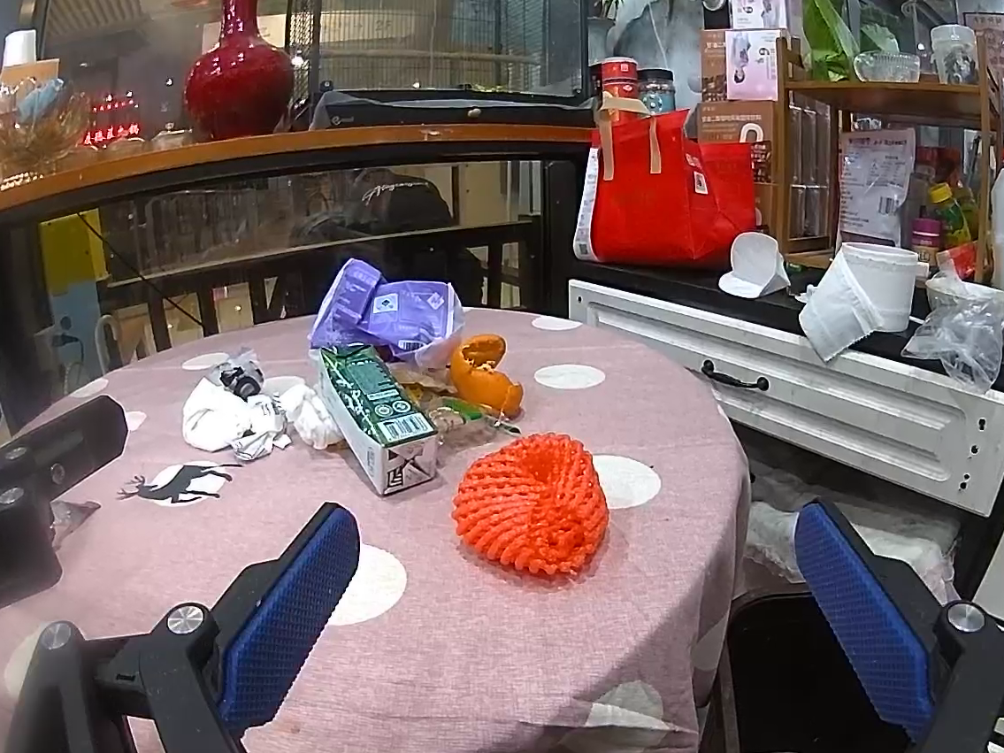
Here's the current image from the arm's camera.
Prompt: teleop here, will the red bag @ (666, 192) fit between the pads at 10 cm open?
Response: No.

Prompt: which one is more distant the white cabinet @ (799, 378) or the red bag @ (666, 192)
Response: The red bag.

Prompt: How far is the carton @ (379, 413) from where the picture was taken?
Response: About 33.2 cm.

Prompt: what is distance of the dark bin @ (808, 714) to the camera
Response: About 49.5 cm.

